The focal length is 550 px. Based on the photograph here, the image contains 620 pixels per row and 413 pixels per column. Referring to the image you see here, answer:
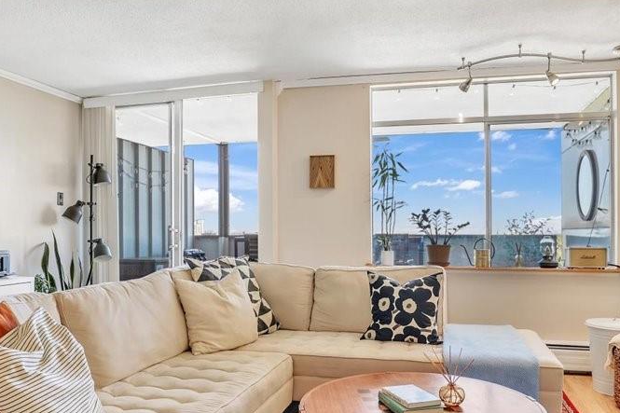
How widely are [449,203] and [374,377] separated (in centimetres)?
281

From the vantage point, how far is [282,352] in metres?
3.02

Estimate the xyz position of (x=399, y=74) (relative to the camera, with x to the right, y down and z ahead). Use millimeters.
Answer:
(783, -1161, 4950)

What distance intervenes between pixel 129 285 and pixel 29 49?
2.40 meters

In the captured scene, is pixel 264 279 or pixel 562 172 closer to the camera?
pixel 264 279

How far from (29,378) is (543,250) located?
4.37m

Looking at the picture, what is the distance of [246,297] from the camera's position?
10.9 feet

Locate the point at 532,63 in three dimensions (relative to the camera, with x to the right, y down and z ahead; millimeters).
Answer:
(1836, -1171, 4686)

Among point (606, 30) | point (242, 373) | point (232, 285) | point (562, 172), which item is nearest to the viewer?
point (242, 373)

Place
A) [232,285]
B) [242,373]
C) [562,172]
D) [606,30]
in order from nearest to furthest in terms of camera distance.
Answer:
[242,373], [232,285], [606,30], [562,172]

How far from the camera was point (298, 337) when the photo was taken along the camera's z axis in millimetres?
3382

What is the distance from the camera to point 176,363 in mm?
2709

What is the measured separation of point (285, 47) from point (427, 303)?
2.20 meters

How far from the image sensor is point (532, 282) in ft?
15.4

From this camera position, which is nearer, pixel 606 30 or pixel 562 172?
pixel 606 30

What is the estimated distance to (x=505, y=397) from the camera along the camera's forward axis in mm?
2291

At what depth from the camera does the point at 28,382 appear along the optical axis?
4.96 ft

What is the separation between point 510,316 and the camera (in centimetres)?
473

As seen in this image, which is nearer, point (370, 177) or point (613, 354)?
point (613, 354)

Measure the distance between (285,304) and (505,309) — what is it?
84.5 inches

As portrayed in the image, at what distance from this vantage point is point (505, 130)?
501cm

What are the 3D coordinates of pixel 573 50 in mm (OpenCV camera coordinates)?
(2022, -1188, 4374)

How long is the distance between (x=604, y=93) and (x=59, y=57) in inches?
179
